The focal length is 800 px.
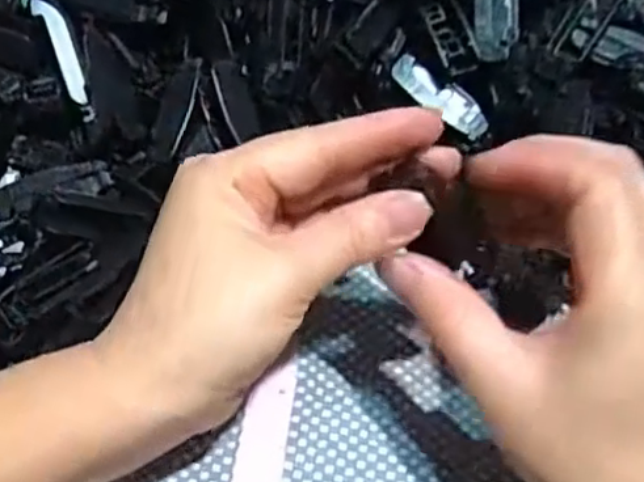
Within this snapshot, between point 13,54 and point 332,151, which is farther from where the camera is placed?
point 13,54

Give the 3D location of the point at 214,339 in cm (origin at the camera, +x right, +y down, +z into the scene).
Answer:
(-3.1, 2.9, 22.7)

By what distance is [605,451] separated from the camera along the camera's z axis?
237mm

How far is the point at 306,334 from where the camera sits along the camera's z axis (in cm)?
34.8

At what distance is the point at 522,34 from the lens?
37.7 centimetres

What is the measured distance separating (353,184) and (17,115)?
0.155m

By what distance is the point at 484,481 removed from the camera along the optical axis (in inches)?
12.54

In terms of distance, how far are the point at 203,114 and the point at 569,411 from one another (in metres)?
0.192

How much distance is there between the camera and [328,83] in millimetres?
359

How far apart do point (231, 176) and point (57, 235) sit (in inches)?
4.32

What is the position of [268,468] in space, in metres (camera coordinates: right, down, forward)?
(-0.021, 0.090, 0.310)

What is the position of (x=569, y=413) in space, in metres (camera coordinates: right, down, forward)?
(0.068, 0.049, 0.236)

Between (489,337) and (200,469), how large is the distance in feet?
0.416

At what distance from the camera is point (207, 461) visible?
309 mm

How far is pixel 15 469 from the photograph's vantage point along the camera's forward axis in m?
0.224

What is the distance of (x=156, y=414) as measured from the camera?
0.226 metres

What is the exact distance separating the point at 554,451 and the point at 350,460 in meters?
0.100

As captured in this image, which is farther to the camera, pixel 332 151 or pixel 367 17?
pixel 367 17

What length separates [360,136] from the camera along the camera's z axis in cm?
25.7

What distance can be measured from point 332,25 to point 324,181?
0.126 meters
